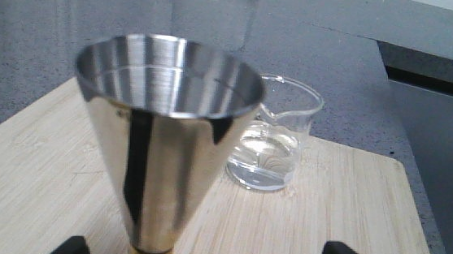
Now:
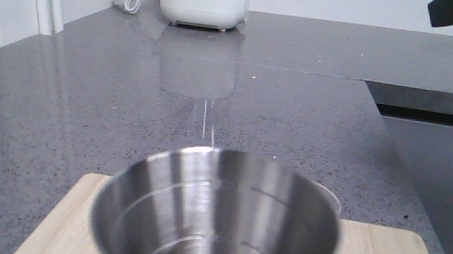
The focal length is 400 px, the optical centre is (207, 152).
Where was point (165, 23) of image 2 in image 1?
out of view
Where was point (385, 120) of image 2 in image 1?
[391, 84]
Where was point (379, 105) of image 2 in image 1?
[387, 66]
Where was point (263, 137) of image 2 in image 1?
[263, 72]
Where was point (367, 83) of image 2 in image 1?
[377, 42]
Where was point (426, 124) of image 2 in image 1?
[432, 92]
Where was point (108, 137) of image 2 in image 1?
hidden
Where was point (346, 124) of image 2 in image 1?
[350, 73]
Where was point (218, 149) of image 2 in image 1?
moved
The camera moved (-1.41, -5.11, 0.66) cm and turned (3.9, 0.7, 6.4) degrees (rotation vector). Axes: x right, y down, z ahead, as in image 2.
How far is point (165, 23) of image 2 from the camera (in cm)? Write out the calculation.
Match in image 1: out of view, so can't triangulate
Depth ≈ 97.5 cm
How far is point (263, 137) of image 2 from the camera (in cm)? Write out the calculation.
Match in image 1: (263, 72)
Lens distortion: small
With the camera's turn undone = (263, 72) rotated by (-3.9, -0.7, -6.4) degrees = (250, 95)
Shift in y = 95 − 137 = -42 px
Pixels from centre = 95 − 152 = -57 px
Depth = (focal length × move down − pixels from centre × move ahead) / shift = (400 × (-5.11) − (-57) × 0.66) / (-42) = (-2044 − (-37.62)) / (-42) = -2006.38 / (-42) = 47.8 cm
